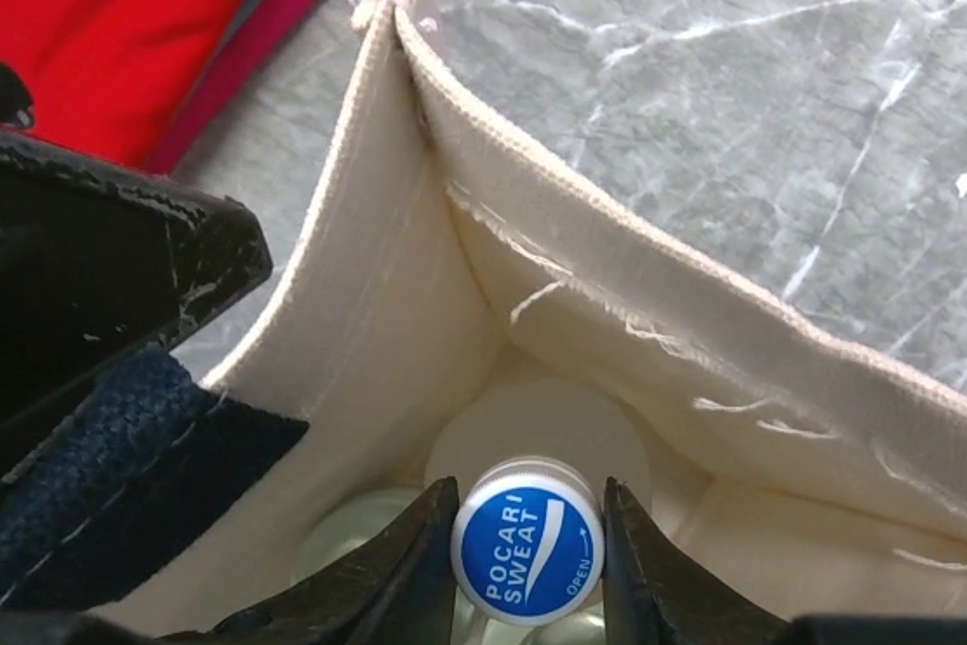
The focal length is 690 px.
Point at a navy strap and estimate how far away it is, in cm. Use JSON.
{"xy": [155, 456], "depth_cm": 7.9}
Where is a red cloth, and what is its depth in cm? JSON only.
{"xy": [110, 68], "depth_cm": 28.5}
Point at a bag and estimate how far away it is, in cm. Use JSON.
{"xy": [426, 174], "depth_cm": 10.4}
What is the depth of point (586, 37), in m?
0.344
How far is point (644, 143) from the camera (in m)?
0.343
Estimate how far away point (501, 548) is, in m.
0.128
